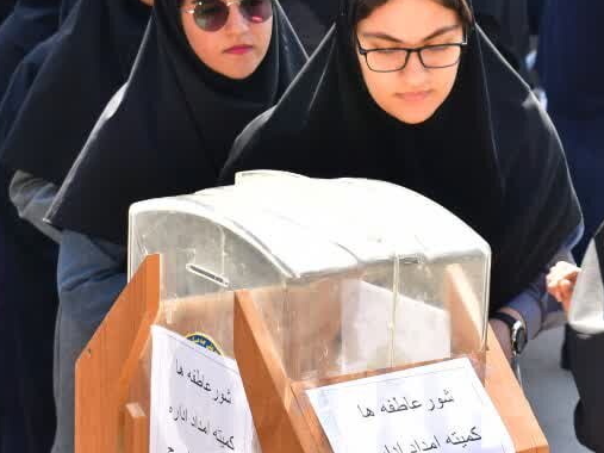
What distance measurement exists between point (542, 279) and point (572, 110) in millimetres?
3338

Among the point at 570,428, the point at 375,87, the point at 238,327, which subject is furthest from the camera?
the point at 570,428

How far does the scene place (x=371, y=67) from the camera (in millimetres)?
2723

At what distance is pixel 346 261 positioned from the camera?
2016mm

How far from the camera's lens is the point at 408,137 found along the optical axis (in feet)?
9.22

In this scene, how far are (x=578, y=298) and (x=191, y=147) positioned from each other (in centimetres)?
73

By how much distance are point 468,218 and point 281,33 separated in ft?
2.24

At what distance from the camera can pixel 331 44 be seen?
2.79 meters

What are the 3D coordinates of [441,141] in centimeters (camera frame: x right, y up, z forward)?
(21, 13, 283)

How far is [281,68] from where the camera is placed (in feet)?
10.8

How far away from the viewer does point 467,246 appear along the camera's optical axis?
6.90ft

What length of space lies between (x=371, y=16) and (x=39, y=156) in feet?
3.40

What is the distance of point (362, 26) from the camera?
2.75m

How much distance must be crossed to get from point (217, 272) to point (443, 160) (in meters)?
0.79

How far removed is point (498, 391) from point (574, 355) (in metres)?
0.56

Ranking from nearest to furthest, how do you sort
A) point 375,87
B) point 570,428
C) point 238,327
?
point 238,327
point 375,87
point 570,428

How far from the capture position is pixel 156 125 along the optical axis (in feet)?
10.1

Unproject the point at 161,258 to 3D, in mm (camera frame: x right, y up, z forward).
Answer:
(-167, -37, 2220)

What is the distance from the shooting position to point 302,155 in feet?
9.04

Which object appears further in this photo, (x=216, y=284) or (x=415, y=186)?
(x=415, y=186)

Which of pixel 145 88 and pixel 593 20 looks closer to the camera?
pixel 145 88

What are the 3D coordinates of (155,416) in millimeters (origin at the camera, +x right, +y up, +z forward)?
(-175, -226, 2231)

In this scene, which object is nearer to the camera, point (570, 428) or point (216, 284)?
point (216, 284)
